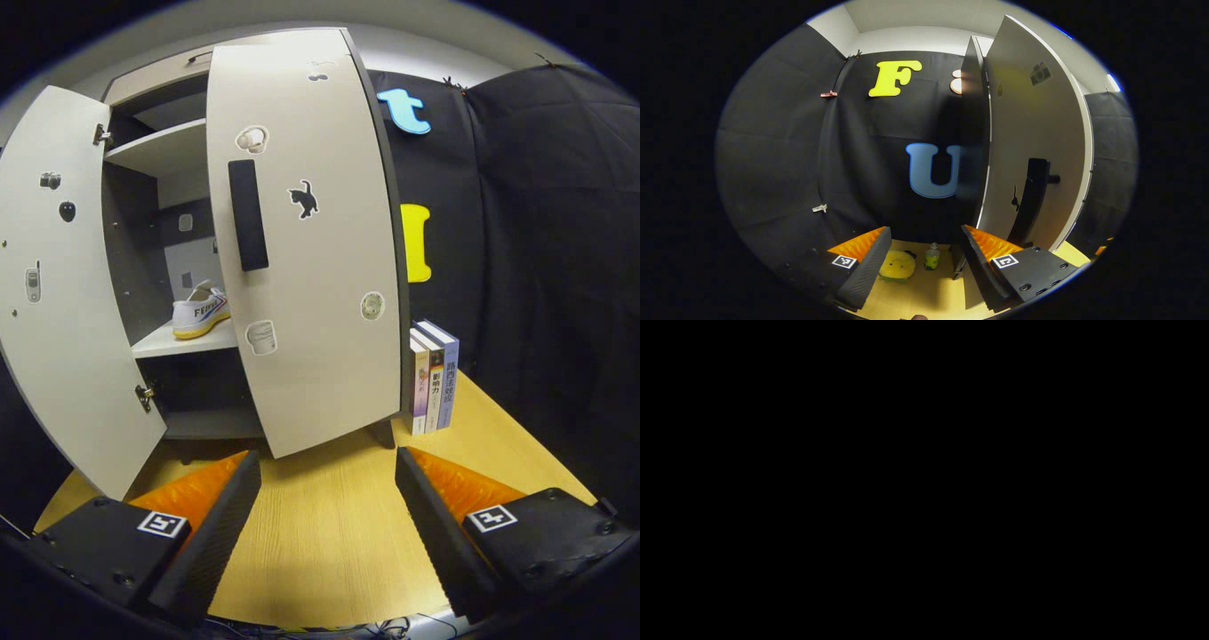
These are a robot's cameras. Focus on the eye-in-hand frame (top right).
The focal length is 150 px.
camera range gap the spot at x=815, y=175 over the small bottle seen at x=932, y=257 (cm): 13.0
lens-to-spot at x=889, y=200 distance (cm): 67.6
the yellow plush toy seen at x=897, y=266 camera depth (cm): 38.1
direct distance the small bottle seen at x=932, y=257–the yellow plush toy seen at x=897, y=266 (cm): 15.0
